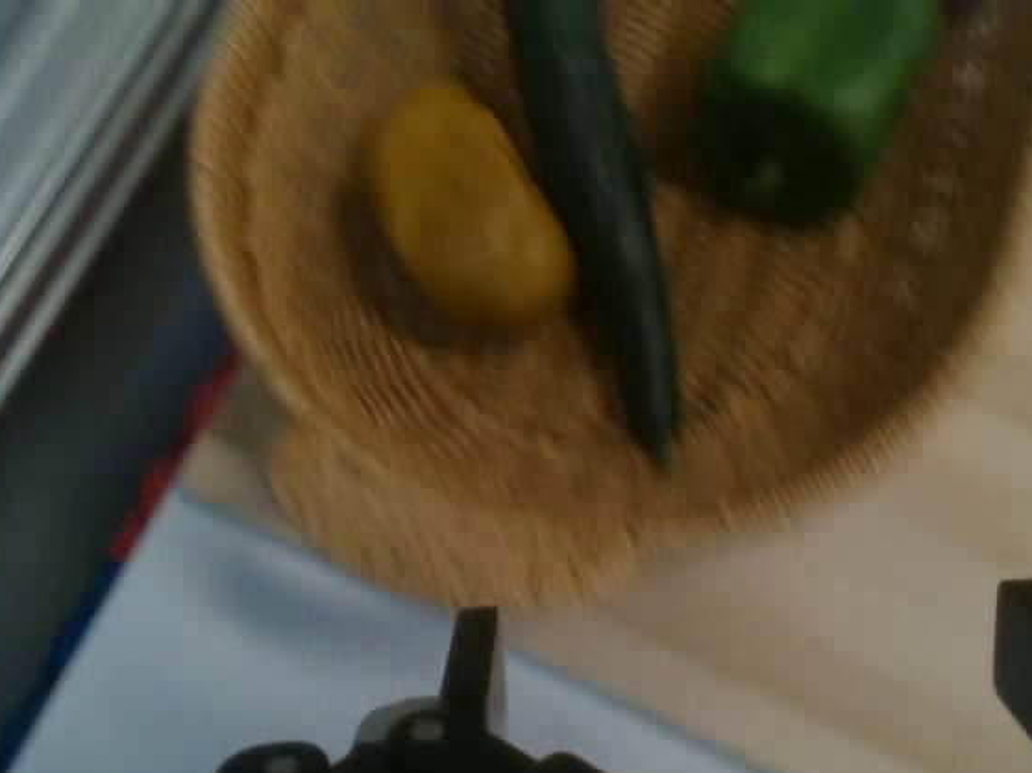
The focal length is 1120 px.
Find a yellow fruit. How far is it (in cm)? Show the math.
Location: (478, 239)
Endpoints: (398, 105), (528, 322)
Size in the image = √((528 - 398)² + (322 - 105)²) = 253 px
Actual size ≈ 8.9 cm
Distance from the camera = focal length × actual size / size in the image = 1120 × 8.9 / 253 = 39.4 cm
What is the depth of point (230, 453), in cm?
40.7
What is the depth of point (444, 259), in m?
0.37
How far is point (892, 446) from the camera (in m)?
0.34
